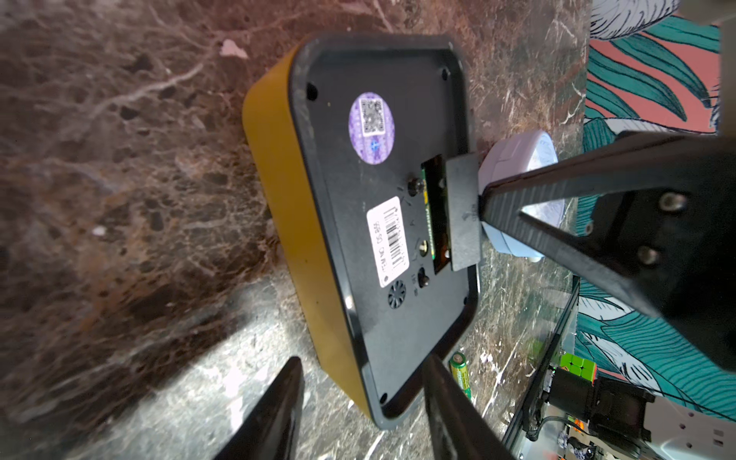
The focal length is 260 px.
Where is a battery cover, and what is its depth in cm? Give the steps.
Pixel: (462, 210)
Edges: (461, 155), (465, 267)
Span in pixels = √((465 - 461)² + (267 - 155)²) = 112 px
True span ≈ 5.2 cm
Depth = focal length · true span / span in pixels = 260 · 5.2 / 112 = 12.1 cm
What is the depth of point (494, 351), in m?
0.31
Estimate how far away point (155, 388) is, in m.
0.09
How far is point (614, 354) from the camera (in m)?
0.67
